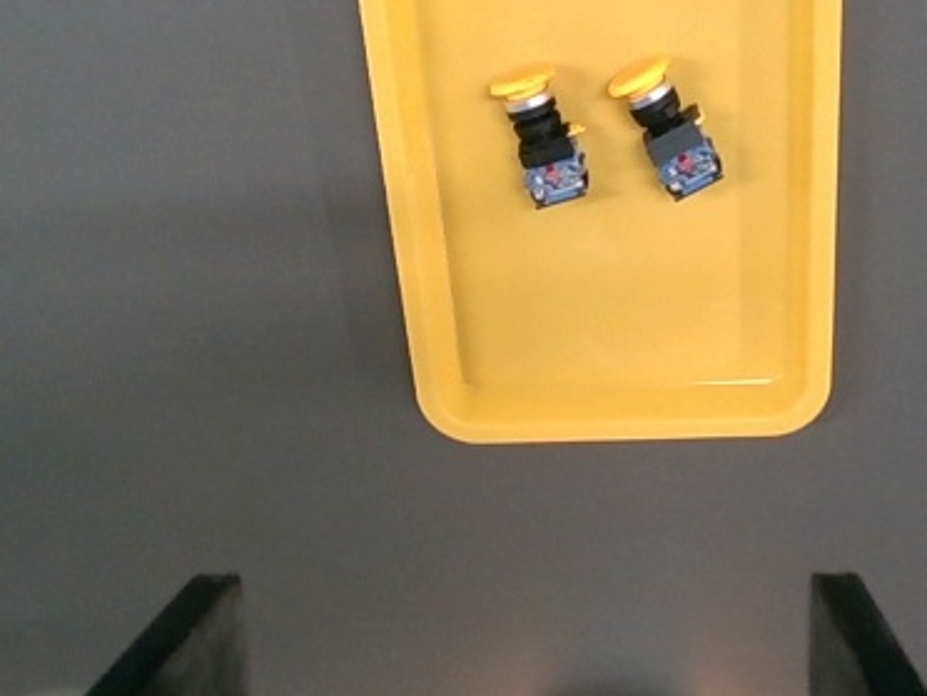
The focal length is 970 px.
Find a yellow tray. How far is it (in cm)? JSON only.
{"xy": [616, 340], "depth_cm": 63.6}
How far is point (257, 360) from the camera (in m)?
0.661
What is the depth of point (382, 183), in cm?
60.9
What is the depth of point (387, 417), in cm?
67.1
